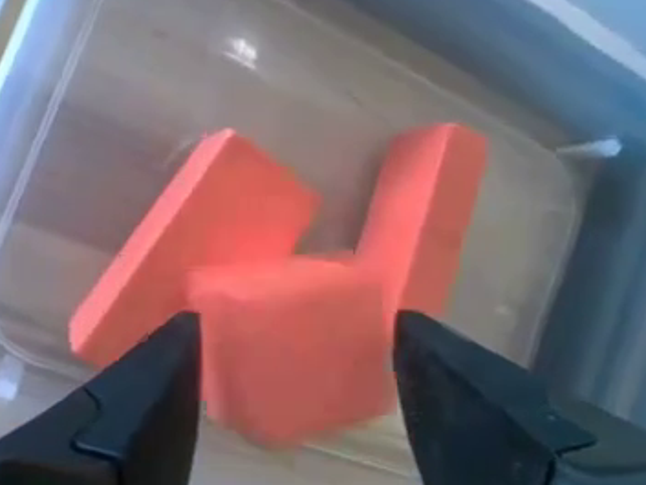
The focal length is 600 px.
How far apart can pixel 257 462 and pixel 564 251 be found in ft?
0.429

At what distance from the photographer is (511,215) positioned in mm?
214

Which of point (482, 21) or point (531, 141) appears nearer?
point (482, 21)

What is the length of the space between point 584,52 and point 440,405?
0.128 m

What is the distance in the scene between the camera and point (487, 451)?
0.076 m

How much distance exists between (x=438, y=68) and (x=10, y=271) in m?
0.143

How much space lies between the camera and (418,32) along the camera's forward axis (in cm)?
18.7

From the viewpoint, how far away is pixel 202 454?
0.173 m

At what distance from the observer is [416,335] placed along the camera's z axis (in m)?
0.097

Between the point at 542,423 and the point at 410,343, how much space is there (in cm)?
3.1

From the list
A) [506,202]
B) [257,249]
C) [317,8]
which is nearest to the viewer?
[257,249]

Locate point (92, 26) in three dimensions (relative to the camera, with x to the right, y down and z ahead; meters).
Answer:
(-0.061, -0.058, 0.151)

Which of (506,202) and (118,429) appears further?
(506,202)

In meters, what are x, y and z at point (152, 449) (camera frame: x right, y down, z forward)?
(-0.020, 0.025, 0.069)

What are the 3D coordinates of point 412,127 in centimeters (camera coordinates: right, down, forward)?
(2.8, -3.7, 19.4)

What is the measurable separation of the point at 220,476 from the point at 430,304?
0.266 ft

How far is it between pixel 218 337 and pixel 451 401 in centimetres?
4.9

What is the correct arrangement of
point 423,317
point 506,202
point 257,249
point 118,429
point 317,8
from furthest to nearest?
point 506,202 > point 317,8 > point 257,249 > point 423,317 > point 118,429

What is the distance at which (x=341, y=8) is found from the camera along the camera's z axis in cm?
17.9

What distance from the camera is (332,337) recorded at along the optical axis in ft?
0.408

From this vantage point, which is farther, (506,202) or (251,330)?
(506,202)

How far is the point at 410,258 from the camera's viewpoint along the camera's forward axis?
157 mm

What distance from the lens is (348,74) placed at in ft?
0.602
